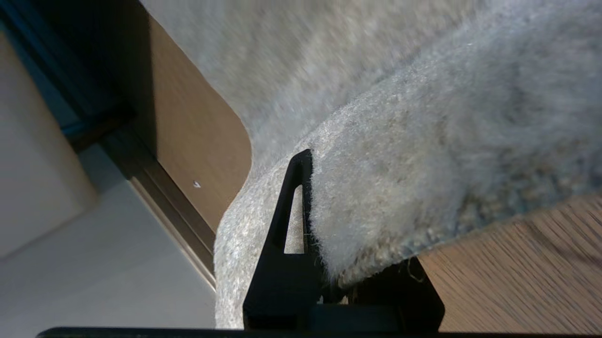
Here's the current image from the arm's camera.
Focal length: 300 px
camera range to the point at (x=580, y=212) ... 5.8 in
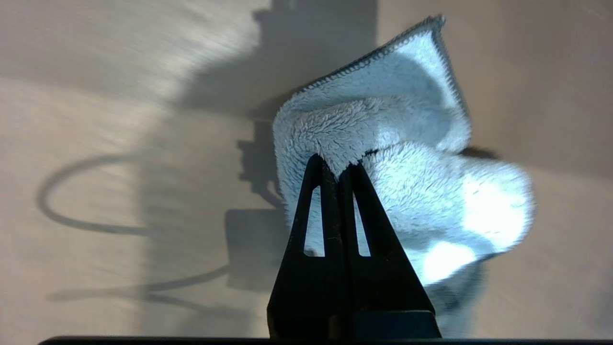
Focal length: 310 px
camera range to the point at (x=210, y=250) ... 7.8 in
